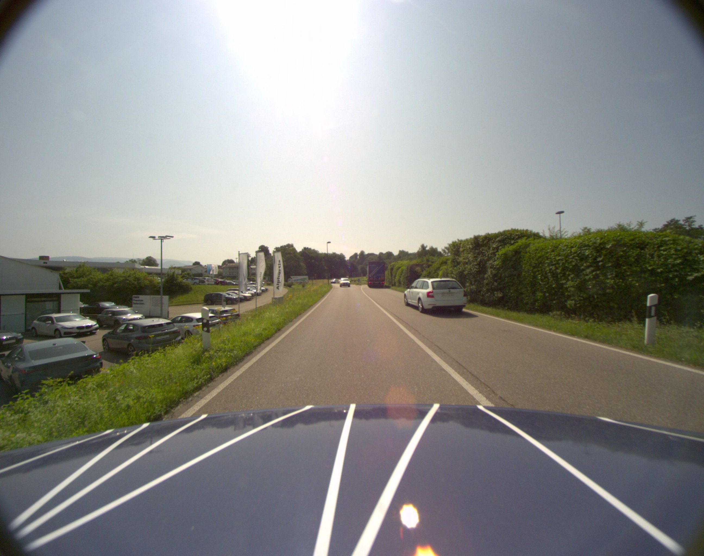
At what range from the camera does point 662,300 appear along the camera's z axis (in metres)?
5.59

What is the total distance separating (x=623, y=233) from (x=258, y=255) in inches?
878

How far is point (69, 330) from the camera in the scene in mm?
15668

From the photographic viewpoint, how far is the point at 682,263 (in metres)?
5.51

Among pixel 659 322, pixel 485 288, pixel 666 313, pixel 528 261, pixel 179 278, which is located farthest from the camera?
pixel 179 278

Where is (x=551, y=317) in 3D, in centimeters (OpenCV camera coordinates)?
(651, 121, 813)

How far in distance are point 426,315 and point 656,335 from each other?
575 centimetres

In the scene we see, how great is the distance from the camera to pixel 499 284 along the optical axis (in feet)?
34.0

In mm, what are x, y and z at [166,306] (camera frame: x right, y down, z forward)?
(-17429, 2433, 23103)

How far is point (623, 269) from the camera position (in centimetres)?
631

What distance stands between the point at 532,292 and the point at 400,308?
5845 mm

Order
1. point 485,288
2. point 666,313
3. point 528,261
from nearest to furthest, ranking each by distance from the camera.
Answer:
point 666,313 → point 528,261 → point 485,288

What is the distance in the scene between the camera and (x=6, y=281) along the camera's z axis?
20813 millimetres

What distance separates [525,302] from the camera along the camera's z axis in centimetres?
918

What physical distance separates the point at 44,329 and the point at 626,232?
29960mm

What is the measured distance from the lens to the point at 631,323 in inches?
239

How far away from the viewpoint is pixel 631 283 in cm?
605

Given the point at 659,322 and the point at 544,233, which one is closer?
the point at 659,322

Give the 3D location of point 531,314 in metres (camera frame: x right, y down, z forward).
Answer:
(6.46, 1.22, 8.94)

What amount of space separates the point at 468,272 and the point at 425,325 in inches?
216

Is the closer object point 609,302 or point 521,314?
point 609,302

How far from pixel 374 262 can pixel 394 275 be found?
364 centimetres
